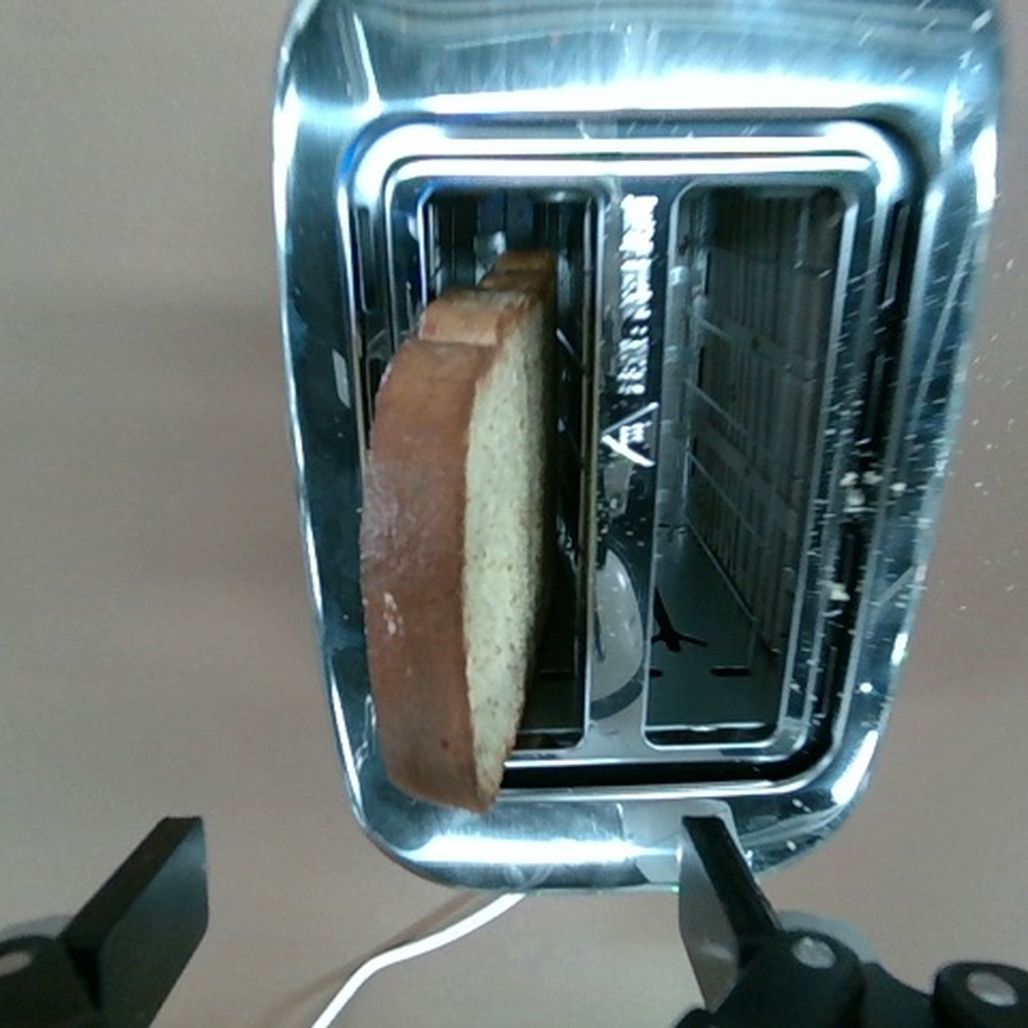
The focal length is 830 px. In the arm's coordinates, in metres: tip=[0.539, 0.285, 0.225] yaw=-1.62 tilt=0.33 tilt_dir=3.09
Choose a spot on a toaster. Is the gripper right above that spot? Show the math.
Toaster: at (754, 180)
Going straight down, the gripper lands at: (448, 797)
Offset right in the picture: about 0.065 m
Offset up in the picture: about 0.118 m
Picture right, in the arm's axes = (cos(yaw), sin(yaw)) = (cos(-1.62), sin(-1.62)) = (-0.049, -0.999)
Picture up, in the arm's axes = (-sin(yaw), cos(yaw)) = (0.999, -0.049)
Move = offset right * picture right + offset up * picture up = 0.065 * (-0.049, -0.999) + 0.118 * (0.999, -0.049) = (0.115, -0.071) m
Goal = tip + move = (0.539, 0.285) + (0.115, -0.071) = (0.654, 0.214) m
Length of the move = sqrt(0.115^2 + (-0.071)^2) = 0.135 m
Lined up (within 0.02 m)? 0.135 >= 0.02, so no
